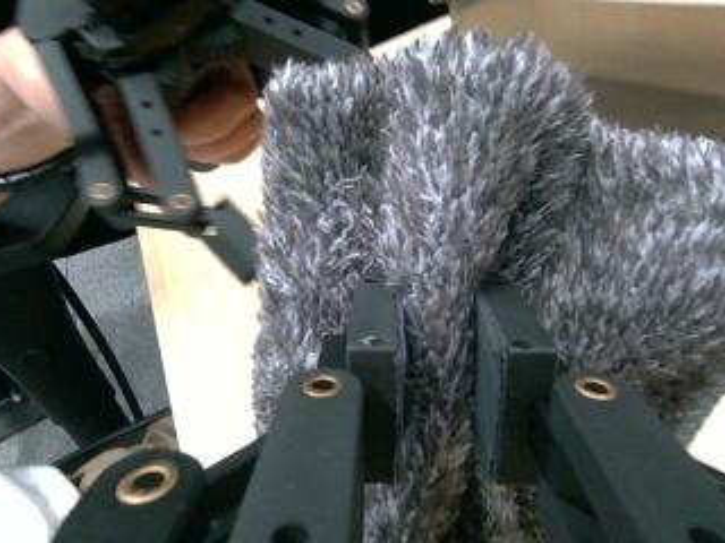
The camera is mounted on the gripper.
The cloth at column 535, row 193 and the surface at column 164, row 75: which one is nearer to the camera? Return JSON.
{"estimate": "cloth at column 535, row 193"}
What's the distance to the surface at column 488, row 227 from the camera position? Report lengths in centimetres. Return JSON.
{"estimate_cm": 7.9}
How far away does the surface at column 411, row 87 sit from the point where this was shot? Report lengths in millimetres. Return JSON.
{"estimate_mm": 77}
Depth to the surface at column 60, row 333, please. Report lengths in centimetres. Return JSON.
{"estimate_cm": 43.9}
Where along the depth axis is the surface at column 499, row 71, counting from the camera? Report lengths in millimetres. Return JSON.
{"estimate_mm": 74}
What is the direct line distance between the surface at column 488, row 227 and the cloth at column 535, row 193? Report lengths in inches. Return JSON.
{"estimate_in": 0.5}
